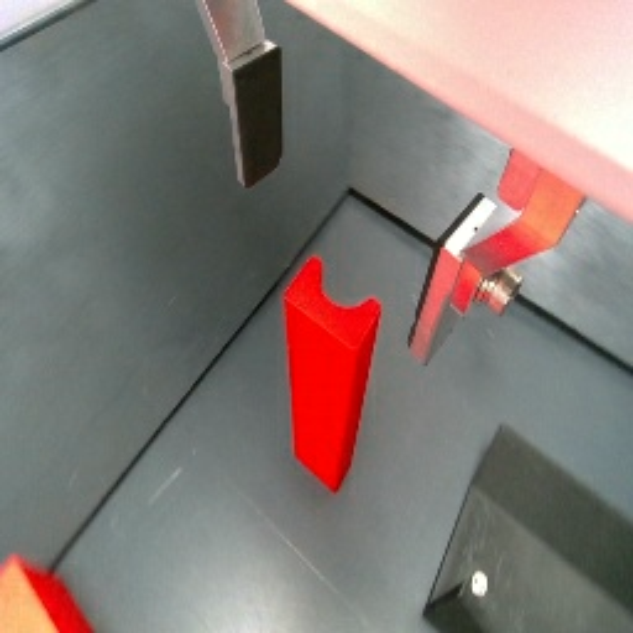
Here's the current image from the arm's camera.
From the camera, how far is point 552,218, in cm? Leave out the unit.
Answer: 8.8
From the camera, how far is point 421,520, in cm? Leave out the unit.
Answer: 27.6
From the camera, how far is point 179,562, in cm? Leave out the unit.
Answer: 26.3
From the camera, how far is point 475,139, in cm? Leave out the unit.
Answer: 36.2
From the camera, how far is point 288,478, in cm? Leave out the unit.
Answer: 28.9
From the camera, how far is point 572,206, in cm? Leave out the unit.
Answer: 8.4
